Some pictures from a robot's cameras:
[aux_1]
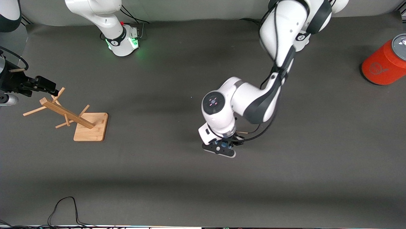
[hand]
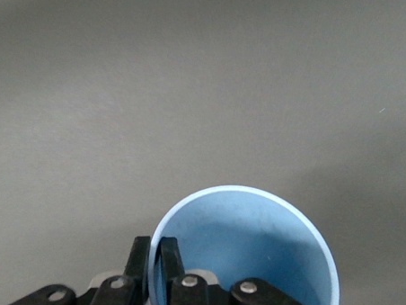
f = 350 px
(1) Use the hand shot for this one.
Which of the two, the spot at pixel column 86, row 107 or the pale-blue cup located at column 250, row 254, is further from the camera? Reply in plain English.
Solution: The spot at pixel column 86, row 107 is the more distant one.
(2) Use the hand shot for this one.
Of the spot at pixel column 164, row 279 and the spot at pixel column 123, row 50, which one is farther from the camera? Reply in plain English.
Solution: The spot at pixel column 123, row 50 lies farther out.
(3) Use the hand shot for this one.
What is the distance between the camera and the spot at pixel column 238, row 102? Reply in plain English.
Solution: Depth: 32.4 cm.
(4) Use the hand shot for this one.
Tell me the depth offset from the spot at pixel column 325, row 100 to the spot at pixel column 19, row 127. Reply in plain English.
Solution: About 5.3 cm further away.
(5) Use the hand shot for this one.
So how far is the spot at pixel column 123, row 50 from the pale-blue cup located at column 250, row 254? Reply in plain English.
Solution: About 23.4 cm.
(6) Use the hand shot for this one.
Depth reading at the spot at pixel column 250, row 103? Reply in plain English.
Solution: I'd estimate 32.2 cm.
